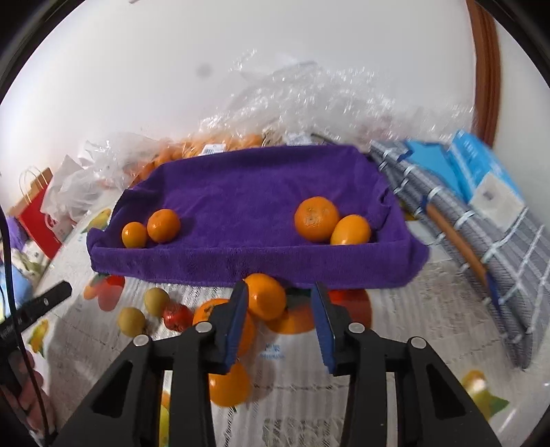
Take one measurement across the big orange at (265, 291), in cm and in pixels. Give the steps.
True size ~ 3.3 cm
Edges: (262, 273), (270, 320)
Size in pixels = sqrt((270 - 262)**2 + (320 - 273)**2) = 48 px
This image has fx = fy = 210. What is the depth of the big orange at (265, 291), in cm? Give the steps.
Depth = focal length * true size / size in pixels = 210 * 3.3 / 48 = 14.4 cm
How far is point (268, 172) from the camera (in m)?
0.305
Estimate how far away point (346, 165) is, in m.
0.275
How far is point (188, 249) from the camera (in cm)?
16.3
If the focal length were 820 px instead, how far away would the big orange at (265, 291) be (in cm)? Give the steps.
Depth = focal length * true size / size in pixels = 820 * 3.3 / 48 = 56.4 cm
